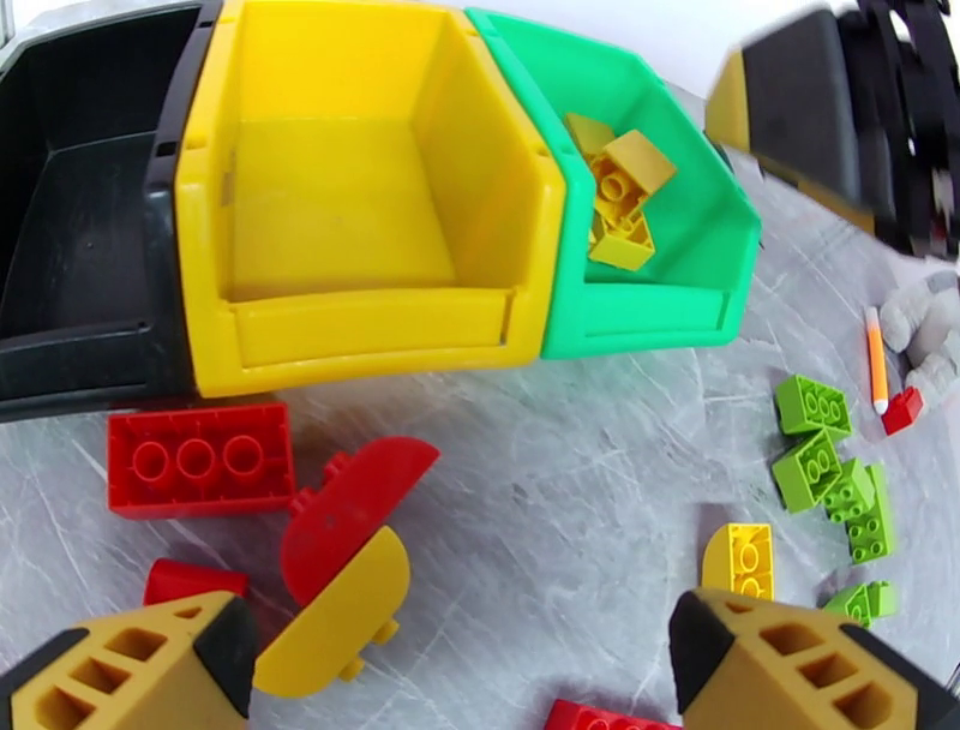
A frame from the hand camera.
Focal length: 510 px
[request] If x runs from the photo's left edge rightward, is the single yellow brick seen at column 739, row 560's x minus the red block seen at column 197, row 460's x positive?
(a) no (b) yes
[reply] b
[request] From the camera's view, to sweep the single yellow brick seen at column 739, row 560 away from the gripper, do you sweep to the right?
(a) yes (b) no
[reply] a
